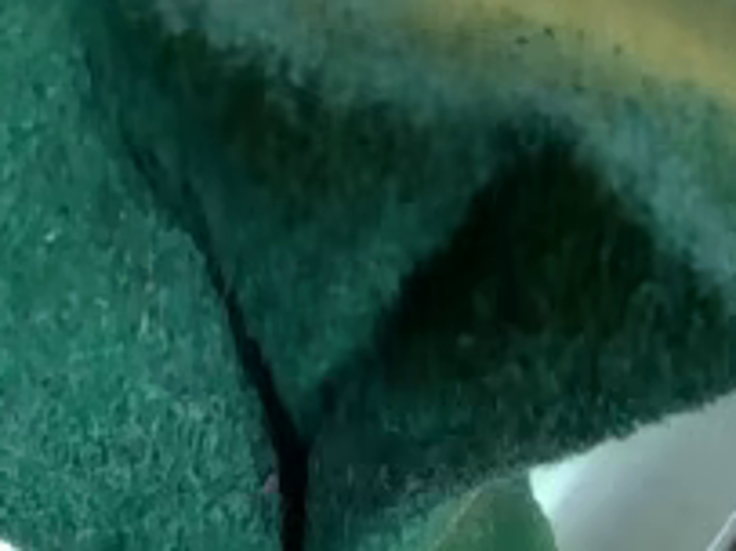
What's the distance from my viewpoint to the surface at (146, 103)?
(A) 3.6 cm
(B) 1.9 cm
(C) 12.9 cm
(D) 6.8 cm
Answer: D
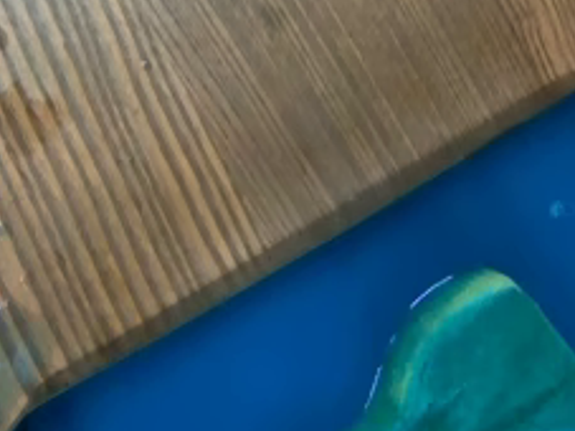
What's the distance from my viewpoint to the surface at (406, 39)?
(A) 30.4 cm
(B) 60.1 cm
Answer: A
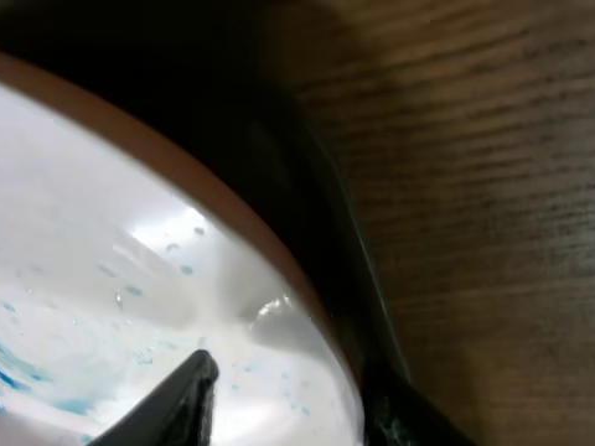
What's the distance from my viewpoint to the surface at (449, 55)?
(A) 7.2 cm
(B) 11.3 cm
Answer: A
